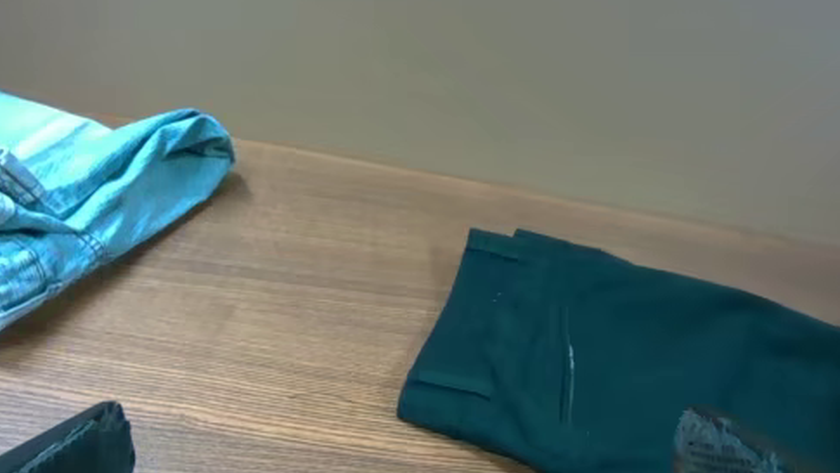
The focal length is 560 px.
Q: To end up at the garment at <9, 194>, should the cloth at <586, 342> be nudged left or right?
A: Left.
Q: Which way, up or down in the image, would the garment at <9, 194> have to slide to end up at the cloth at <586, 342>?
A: Down.
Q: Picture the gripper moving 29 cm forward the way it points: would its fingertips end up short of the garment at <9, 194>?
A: No.
